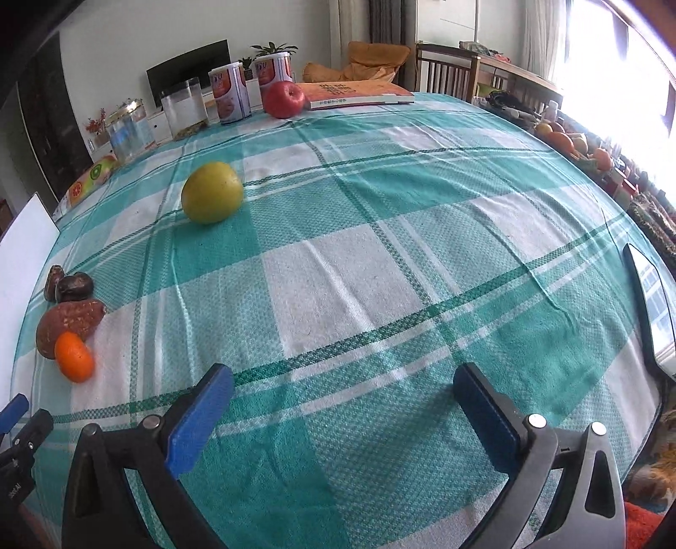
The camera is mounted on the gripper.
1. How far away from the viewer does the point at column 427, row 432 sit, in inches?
roughly 3.8 in
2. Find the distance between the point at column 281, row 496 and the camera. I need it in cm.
roughly 8.1 cm
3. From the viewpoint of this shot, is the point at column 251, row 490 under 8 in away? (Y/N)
Y
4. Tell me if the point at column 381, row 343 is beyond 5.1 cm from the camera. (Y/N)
Y
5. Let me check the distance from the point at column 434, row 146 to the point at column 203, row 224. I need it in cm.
roughly 26.1 cm
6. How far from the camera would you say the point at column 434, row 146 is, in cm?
roughly 25.8 cm
